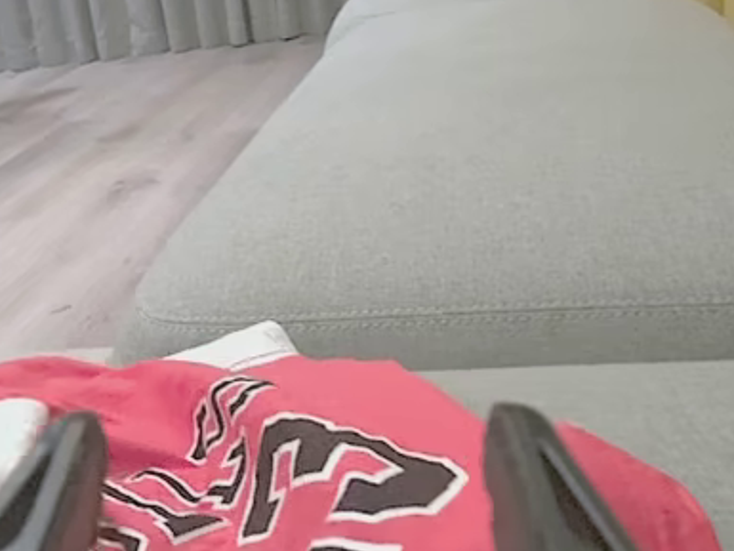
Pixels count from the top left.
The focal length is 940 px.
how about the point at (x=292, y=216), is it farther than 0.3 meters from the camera yes
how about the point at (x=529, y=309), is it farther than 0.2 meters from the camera yes
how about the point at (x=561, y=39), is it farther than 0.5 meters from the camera yes
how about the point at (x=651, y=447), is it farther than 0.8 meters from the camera no
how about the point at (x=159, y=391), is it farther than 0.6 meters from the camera no
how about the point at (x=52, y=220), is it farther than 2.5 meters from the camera no
